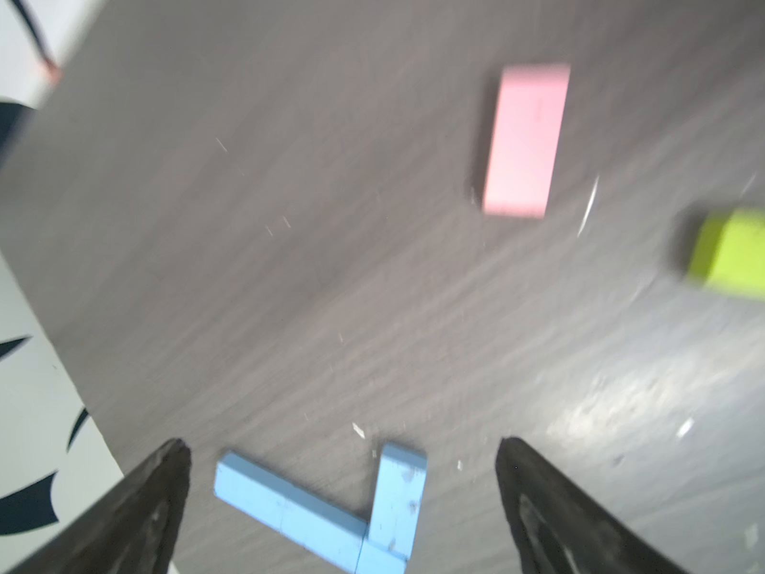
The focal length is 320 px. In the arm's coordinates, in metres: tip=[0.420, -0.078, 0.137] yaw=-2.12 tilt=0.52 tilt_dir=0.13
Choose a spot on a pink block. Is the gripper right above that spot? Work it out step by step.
Pink block: pixel (532, 94)
Spot straight below the gripper: (401, 347)
Gap right in the picture ≈ 0.065 m
Gap up in the picture ≈ 0.128 m
Picture right, in the arm's axes = (cos(yaw), sin(yaw)) = (cos(-2.12), sin(-2.12)) = (-0.522, -0.853)
Picture up, in the arm's axes = (-sin(yaw), cos(yaw)) = (0.853, -0.522)
Move = gap right · picture right + gap up · picture up = 0.065 · (-0.522, -0.853) + 0.128 · (0.853, -0.522) = (0.075, -0.122) m
New position = tip + move = (0.420, -0.078) + (0.075, -0.122) = (0.495, -0.200) m
Distance to move = √(0.075² + (-0.122)²) = 0.143 m
Lined up (within 0.02 m)? 0.143 ≥ 0.02, so no
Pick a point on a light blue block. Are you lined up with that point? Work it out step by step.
Light blue block: pixel (404, 466)
Spot straight below the gripper: (401, 347)
Gap right in the picture ≈ 0.004 m
Gap up in the picture ≈ -0.068 m
Picture right, in the arm's axes = (cos(yaw), sin(yaw)) = (cos(-2.12), sin(-2.12)) = (-0.522, -0.853)
Picture up, in the arm's axes = (-sin(yaw), cos(yaw)) = (0.853, -0.522)
Move = gap right · picture right + gap up · picture up = 0.004 · (-0.522, -0.853) + (-0.068) · (0.853, -0.522) = (-0.060, 0.032) m
New position = tip + move = (0.420, -0.078) + (-0.060, 0.032) = (0.360, -0.046) m
Distance to move = √((-0.060)² + 0.032²) = 0.068 m
Lined up (within 0.02 m)? 0.068 ≥ 0.02, so no
